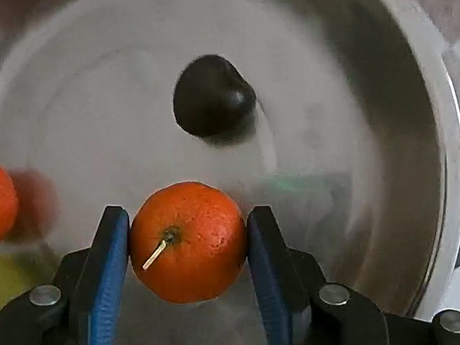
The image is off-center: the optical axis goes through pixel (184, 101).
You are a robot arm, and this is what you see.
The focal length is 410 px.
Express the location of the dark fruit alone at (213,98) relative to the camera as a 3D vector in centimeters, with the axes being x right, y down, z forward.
[1.0, -0.5, 13.5]

